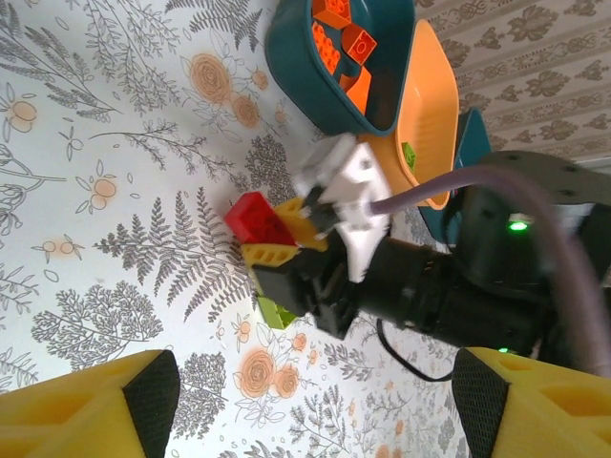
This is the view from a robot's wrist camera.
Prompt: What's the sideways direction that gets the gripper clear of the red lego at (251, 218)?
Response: right

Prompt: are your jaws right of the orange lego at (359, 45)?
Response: no

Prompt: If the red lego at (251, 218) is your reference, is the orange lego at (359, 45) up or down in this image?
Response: up

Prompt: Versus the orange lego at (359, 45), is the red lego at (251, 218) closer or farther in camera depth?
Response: closer

